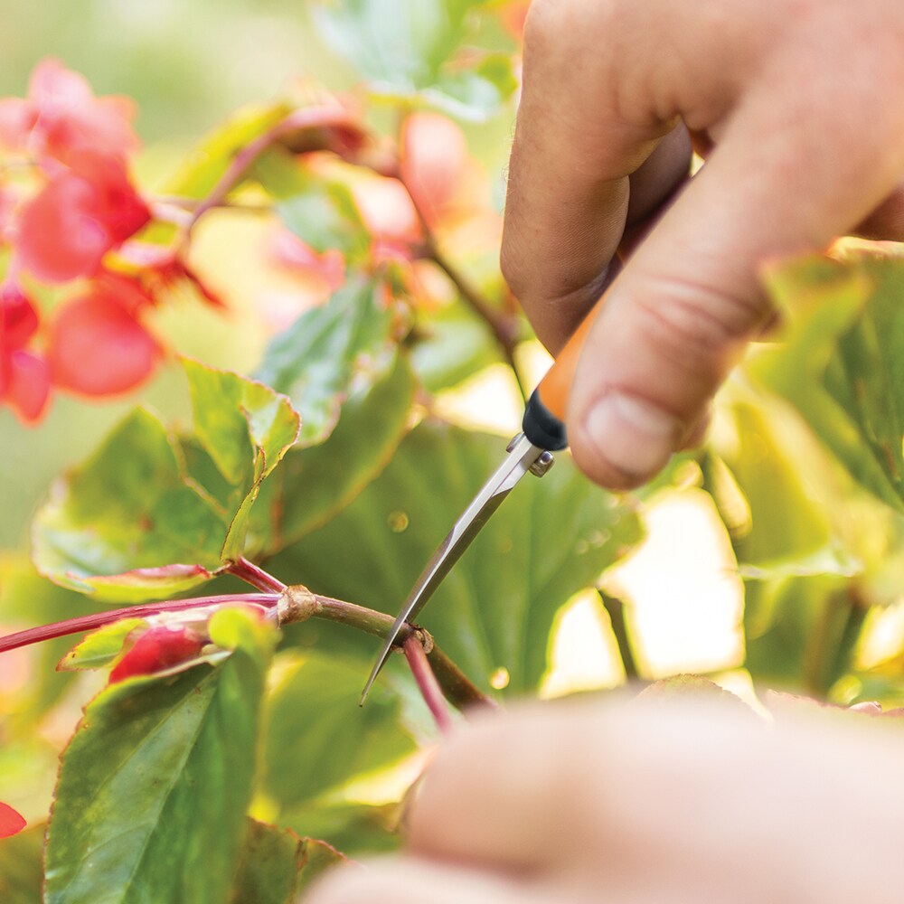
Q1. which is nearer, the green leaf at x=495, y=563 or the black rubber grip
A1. the black rubber grip

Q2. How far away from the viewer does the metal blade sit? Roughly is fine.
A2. 241 mm

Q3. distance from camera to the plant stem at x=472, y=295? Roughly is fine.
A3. 304 mm

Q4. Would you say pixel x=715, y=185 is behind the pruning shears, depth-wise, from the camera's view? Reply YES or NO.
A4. NO

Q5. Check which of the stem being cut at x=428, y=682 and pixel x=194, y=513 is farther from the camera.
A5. pixel x=194, y=513

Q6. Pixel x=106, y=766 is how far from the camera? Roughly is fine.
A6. 209 mm

